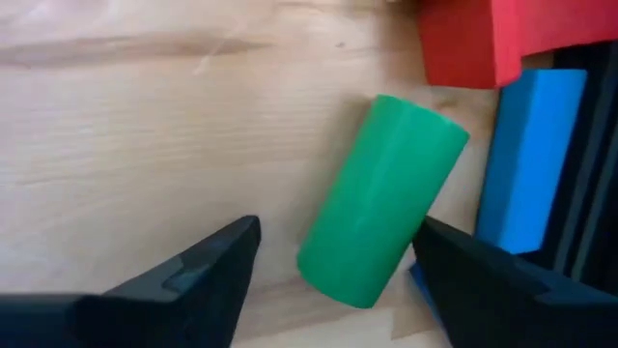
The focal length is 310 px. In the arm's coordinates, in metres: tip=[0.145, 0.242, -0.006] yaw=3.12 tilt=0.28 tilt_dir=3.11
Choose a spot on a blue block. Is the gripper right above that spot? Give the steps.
Blue block: pixel (525, 154)
Spot straight below the gripper: (338, 226)
Error right in the image ~ 0.062 m
Error up in the image ~ 0.024 m
Image right, in the arm's axes = (cos(yaw), sin(yaw)) = (cos(3.12), sin(3.12)) = (-1.000, 0.022)
Image up, in the arm's axes = (-sin(yaw), cos(yaw)) = (-0.022, -1.000)
Move = error right * image right + error up * image up = 0.062 * (-1.000, 0.022) + 0.024 * (-0.022, -1.000) = (-0.063, -0.023) m
Target = tip + move = (0.145, 0.242) + (-0.063, -0.023) = (0.082, 0.219) m
Distance to move = sqrt((-0.063)**2 + (-0.023)**2) = 0.067 m
Lined up (within 0.02 m)? 0.067 >= 0.02, so no
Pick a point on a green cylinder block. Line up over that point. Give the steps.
Green cylinder block: pixel (381, 202)
Spot straight below the gripper: (338, 226)
Error right in the image ~ 0.003 m
Error up in the image ~ 0.019 m
Image right, in the arm's axes = (cos(yaw), sin(yaw)) = (cos(3.12), sin(3.12)) = (-1.000, 0.022)
Image up, in the arm's axes = (-sin(yaw), cos(yaw)) = (-0.022, -1.000)
Move = error right * image right + error up * image up = 0.003 * (-1.000, 0.022) + 0.019 * (-0.022, -1.000) = (-0.003, -0.019) m
Target = tip + move = (0.145, 0.242) + (-0.003, -0.019) = (0.142, 0.223) m
Distance to move = sqrt((-0.003)**2 + (-0.019)**2) = 0.019 m
Lined up before the move (within 0.02 m)? 0.019 < 0.02, so yes
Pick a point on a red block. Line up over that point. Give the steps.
Red block: pixel (478, 39)
Spot straight below the gripper: (338, 226)
Error right in the image ~ 0.030 m
Error up in the image ~ 0.060 m
Image right, in the arm's axes = (cos(yaw), sin(yaw)) = (cos(3.12), sin(3.12)) = (-1.000, 0.022)
Image up, in the arm's axes = (-sin(yaw), cos(yaw)) = (-0.022, -1.000)
Move = error right * image right + error up * image up = 0.030 * (-1.000, 0.022) + 0.060 * (-0.022, -1.000) = (-0.031, -0.059) m
Target = tip + move = (0.145, 0.242) + (-0.031, -0.059) = (0.114, 0.183) m
Distance to move = sqrt((-0.031)**2 + (-0.059)**2) = 0.067 m
Lined up before the move (within 0.02 m)? 0.067 >= 0.02, so no
